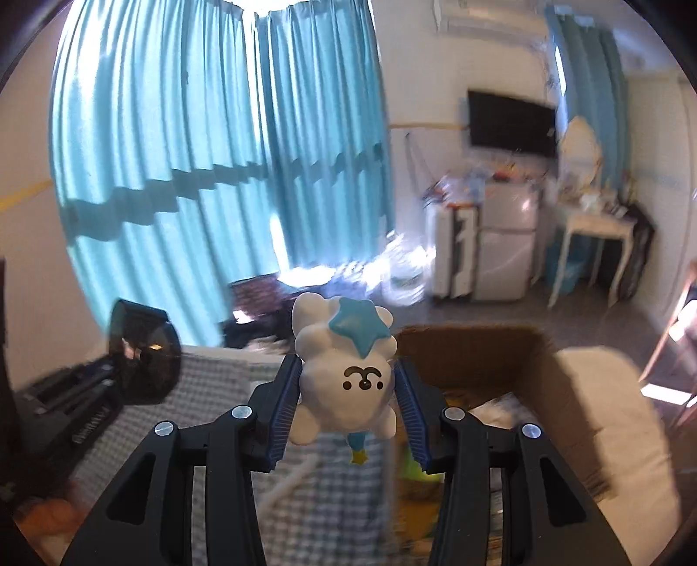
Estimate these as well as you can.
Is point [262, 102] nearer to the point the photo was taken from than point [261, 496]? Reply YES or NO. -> NO
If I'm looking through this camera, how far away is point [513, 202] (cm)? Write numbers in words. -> One hundred thirty-one centimetres
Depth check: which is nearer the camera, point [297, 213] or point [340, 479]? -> Point [340, 479]
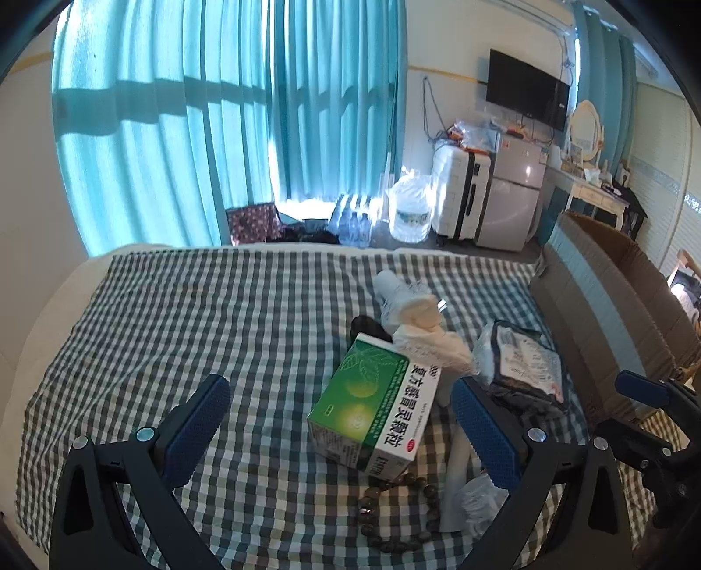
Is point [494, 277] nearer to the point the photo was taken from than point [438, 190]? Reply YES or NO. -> YES
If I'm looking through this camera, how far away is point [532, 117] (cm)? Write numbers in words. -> One hundred twenty centimetres
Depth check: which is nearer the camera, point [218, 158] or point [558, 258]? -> Point [558, 258]
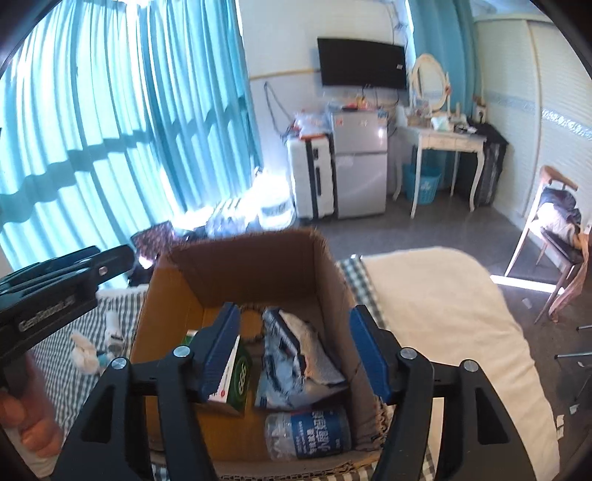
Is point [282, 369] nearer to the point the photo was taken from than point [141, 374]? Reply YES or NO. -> NO
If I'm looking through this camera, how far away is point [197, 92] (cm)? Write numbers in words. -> One hundred forty-four centimetres
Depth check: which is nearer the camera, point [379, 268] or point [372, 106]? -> Point [379, 268]
